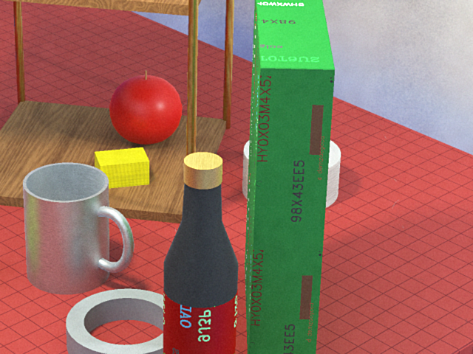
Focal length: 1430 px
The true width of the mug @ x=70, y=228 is 0.10 metres.
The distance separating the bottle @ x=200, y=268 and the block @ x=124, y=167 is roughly 0.42 metres.
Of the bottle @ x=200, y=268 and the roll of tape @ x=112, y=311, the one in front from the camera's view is the bottle.
